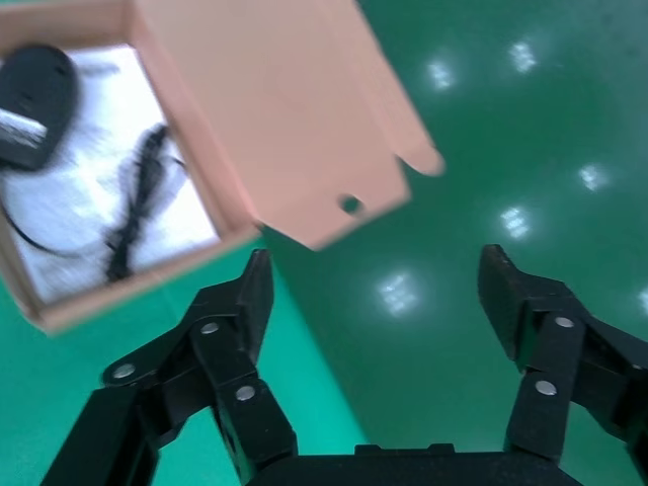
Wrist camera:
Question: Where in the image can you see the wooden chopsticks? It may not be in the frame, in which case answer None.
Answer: None

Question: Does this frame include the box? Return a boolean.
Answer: True

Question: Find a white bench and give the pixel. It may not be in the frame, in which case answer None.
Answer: None

